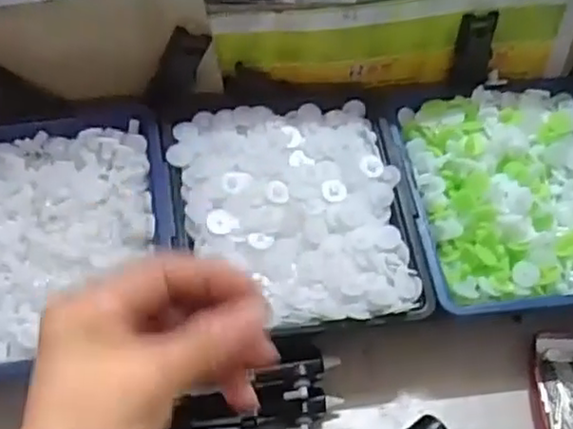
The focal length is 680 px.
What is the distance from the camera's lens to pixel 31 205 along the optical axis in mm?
397

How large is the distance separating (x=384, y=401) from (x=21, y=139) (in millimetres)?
275

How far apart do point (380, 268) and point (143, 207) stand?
0.14 meters

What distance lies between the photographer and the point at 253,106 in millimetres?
444

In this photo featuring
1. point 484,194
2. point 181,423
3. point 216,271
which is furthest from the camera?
point 484,194

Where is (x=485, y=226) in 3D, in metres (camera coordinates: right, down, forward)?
(0.120, 0.007, 0.406)

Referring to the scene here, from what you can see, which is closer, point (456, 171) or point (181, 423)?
point (181, 423)

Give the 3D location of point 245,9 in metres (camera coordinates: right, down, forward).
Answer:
(-0.024, -0.122, 0.402)

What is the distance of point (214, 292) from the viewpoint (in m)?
0.26

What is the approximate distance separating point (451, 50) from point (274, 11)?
124 millimetres

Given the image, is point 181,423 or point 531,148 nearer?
point 181,423

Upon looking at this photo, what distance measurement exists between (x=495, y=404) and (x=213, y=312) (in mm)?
220

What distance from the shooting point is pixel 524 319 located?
17.31 inches

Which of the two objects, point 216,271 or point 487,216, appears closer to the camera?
point 216,271

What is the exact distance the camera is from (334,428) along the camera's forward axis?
394 millimetres

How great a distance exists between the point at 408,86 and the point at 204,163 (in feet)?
0.53

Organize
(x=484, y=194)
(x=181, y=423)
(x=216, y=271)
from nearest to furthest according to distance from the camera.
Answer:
(x=216, y=271) → (x=181, y=423) → (x=484, y=194)

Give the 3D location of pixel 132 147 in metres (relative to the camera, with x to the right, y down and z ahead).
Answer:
(-0.095, -0.041, 0.419)

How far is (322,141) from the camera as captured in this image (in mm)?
433

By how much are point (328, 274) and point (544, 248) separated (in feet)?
0.44

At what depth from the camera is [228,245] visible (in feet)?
1.30

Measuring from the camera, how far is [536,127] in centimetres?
43.9

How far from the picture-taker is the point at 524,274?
40.0 centimetres
